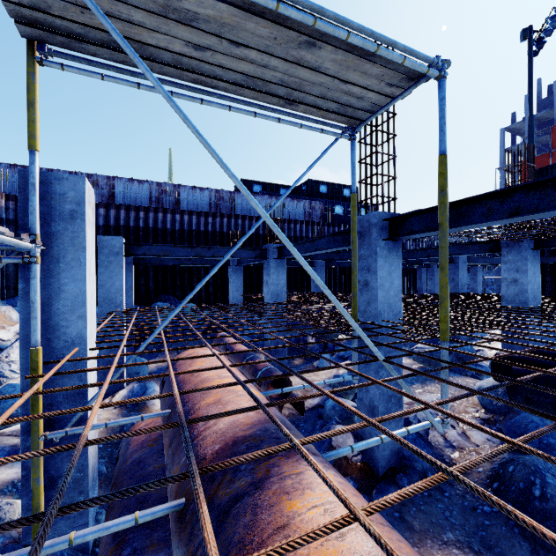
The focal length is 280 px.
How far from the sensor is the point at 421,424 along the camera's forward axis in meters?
2.94

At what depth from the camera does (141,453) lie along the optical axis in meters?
3.84

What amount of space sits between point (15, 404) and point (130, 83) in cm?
329

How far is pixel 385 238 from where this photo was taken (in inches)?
203

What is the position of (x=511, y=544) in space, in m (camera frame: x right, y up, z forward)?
(3.07, -3.50, 3.68)

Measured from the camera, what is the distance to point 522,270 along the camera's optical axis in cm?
724

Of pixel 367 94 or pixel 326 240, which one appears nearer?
pixel 367 94

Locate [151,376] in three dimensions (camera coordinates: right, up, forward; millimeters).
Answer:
(-1063, -827, 2365)

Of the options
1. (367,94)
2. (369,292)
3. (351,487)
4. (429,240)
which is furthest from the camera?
(429,240)

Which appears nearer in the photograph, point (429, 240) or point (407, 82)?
point (407, 82)

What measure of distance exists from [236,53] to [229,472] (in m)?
3.82

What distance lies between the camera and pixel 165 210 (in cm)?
1737

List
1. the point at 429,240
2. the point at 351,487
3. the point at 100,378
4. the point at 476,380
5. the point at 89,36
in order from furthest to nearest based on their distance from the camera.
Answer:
the point at 429,240 → the point at 476,380 → the point at 100,378 → the point at 89,36 → the point at 351,487

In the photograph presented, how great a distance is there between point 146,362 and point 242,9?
11.0 feet

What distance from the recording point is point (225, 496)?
5.63 feet

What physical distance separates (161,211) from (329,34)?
16.5 meters

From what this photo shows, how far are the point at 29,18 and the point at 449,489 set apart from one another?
806 cm

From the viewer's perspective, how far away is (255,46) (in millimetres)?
2877

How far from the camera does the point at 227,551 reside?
1.42 metres

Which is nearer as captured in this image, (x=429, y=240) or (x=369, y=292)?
(x=369, y=292)

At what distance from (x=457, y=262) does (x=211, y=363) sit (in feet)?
45.7

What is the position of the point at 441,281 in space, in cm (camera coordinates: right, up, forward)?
(180, -4, 309)

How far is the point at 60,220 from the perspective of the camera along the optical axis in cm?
317
